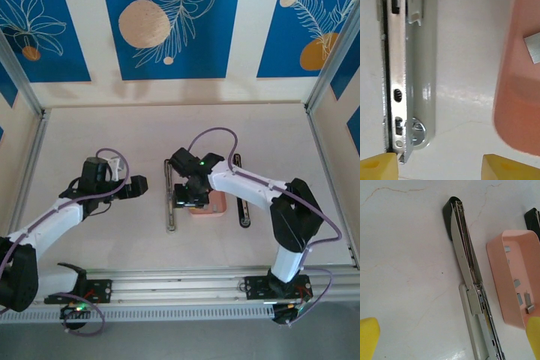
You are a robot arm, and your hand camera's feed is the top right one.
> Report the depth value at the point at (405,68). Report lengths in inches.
5.3 in
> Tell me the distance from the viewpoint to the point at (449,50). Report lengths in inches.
6.1 in
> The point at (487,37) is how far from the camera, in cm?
14.5 cm
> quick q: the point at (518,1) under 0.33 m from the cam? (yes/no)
yes
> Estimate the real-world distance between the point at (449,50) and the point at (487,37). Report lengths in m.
0.026 m
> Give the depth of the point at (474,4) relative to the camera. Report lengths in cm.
13.9 cm
